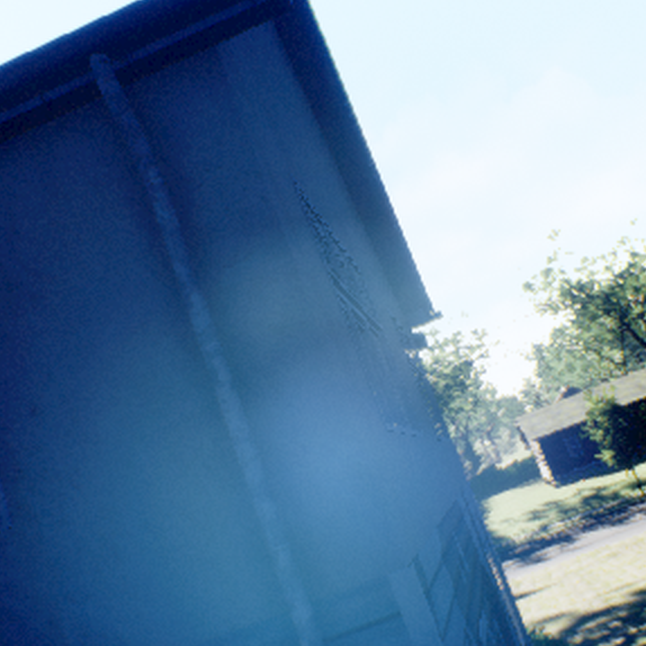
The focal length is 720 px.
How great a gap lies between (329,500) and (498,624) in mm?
4511

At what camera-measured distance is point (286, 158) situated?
5.81 meters

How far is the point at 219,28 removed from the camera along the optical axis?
440cm

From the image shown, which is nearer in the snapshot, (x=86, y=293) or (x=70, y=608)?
(x=70, y=608)

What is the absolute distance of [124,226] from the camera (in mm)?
4456

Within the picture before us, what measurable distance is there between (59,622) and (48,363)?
1487 millimetres

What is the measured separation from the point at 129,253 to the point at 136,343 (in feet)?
1.79

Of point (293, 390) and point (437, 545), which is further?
point (437, 545)

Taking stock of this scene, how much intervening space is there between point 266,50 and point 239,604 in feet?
19.6

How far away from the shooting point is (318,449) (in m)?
3.95

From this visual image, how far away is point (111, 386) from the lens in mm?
4299

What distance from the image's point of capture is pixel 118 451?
4221 millimetres

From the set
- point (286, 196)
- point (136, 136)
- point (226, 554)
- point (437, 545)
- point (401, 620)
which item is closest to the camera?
point (401, 620)

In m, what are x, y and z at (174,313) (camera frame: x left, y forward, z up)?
(0.85, 4.29, 0.04)

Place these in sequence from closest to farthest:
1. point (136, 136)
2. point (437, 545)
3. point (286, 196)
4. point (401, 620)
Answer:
point (401, 620) < point (136, 136) < point (286, 196) < point (437, 545)

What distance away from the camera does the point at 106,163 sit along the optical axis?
4.56m

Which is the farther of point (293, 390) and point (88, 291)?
point (88, 291)

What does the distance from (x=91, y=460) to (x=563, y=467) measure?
56357 mm

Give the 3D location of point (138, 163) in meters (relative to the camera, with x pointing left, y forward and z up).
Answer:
(1.05, 4.33, 0.91)

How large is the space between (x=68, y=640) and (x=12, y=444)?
3.85 feet

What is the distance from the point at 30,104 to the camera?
455cm

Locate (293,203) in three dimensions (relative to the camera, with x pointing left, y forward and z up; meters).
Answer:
(0.19, 5.13, 0.82)

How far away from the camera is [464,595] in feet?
18.7
